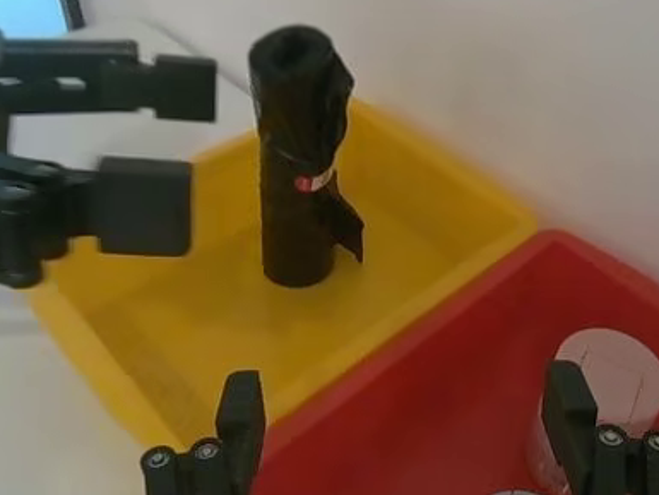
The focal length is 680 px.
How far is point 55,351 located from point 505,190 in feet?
0.923

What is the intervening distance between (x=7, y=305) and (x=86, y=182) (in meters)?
0.335

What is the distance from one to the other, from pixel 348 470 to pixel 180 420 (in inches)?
3.79

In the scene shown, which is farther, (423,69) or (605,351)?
(423,69)

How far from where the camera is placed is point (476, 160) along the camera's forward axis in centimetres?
43.5

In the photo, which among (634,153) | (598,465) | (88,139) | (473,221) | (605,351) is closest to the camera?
(598,465)

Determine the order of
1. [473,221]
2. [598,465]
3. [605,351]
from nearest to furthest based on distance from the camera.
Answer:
[598,465]
[605,351]
[473,221]

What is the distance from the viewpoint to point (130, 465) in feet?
1.154

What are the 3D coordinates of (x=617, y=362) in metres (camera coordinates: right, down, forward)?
(0.129, 0.052, 0.293)

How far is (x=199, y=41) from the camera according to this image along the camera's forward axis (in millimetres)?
649

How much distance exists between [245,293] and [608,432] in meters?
0.304

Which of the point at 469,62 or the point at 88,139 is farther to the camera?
the point at 88,139

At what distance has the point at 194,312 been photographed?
0.421m

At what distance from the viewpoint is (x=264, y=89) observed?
0.330 meters

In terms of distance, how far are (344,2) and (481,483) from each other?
12.74 inches

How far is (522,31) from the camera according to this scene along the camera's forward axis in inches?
14.30

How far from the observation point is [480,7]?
1.239ft

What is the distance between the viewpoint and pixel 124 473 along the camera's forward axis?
34.9cm

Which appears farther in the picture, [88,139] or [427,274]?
[88,139]

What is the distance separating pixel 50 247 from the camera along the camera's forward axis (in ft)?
0.436

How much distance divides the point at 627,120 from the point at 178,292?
0.925 ft

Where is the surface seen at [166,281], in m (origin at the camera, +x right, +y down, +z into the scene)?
(-0.103, 0.022, 0.437)

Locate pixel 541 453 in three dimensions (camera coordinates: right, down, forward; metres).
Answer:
(0.103, 0.099, 0.320)
